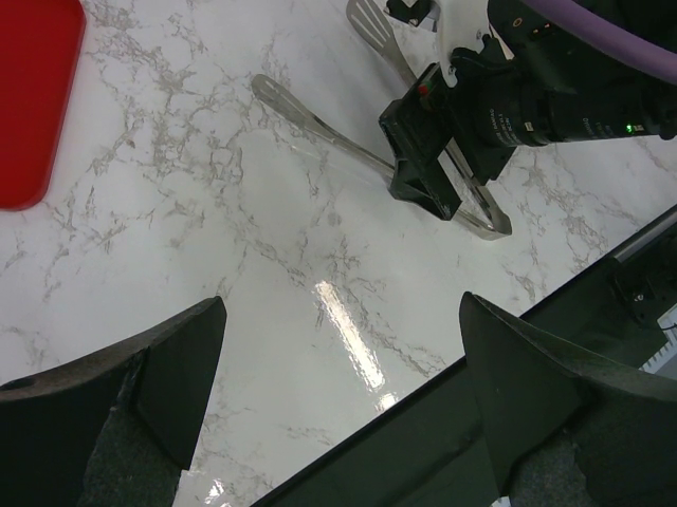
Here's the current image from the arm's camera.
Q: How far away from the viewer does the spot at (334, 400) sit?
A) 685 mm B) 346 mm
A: B) 346 mm
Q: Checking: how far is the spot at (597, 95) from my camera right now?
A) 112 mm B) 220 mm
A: B) 220 mm
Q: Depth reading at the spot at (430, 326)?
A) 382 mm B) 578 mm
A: A) 382 mm
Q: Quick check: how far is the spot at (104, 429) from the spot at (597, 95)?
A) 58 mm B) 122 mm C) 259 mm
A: C) 259 mm
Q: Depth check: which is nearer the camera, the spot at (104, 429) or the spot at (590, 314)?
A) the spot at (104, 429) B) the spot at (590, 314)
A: A) the spot at (104, 429)
